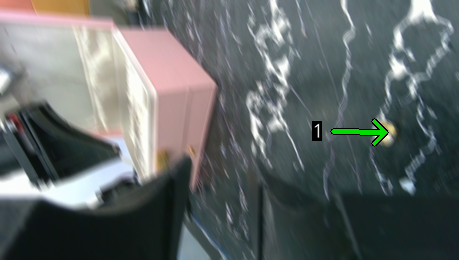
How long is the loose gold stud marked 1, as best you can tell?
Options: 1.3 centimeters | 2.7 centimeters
1.3 centimeters

